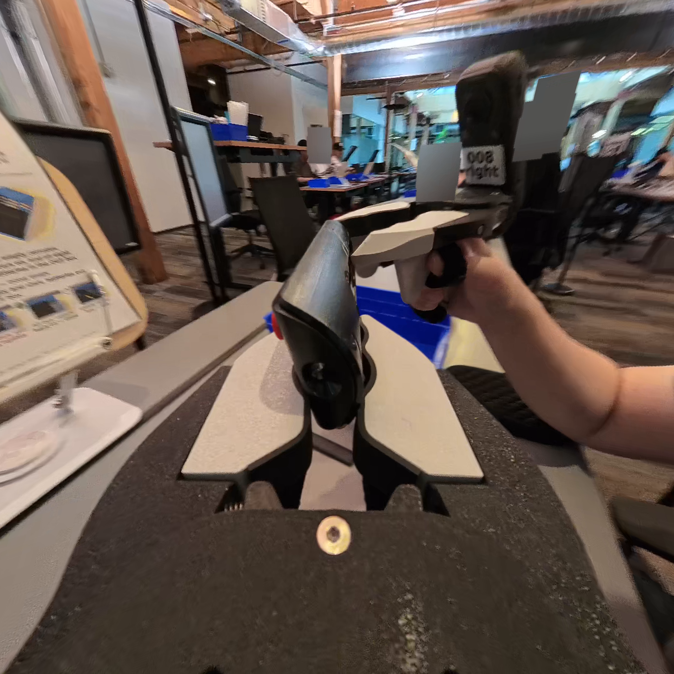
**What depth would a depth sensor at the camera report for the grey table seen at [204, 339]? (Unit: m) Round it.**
~0.61 meters

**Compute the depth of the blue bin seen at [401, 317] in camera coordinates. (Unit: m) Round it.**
~0.59 meters

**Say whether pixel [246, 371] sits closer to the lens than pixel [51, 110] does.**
Yes

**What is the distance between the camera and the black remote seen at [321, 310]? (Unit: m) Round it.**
~0.07 meters

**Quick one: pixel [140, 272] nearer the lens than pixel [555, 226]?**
No

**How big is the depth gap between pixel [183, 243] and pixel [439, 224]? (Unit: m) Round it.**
~4.13 meters

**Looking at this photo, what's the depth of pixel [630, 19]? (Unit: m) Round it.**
~3.74 meters

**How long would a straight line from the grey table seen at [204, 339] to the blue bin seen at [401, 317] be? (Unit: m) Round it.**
~0.42 meters

